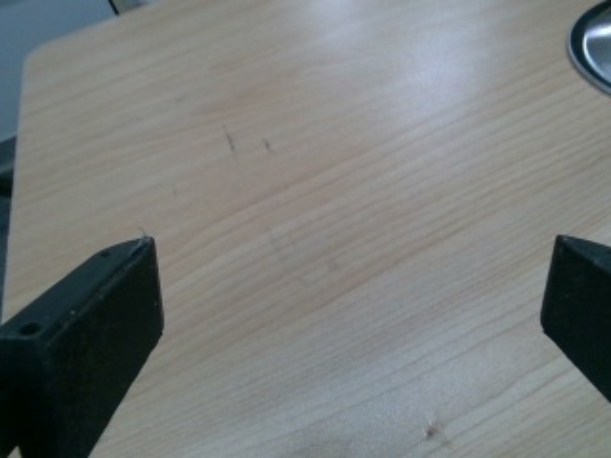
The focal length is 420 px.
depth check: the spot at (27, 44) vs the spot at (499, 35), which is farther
The spot at (27, 44) is farther.
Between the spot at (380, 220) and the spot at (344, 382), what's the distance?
It comes to 8.2 centimetres.
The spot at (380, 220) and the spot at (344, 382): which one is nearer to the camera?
The spot at (344, 382), by the look of it.
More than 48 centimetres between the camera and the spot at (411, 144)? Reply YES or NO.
NO.
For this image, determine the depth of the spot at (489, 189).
It's roughly 20.8 centimetres from the lens.
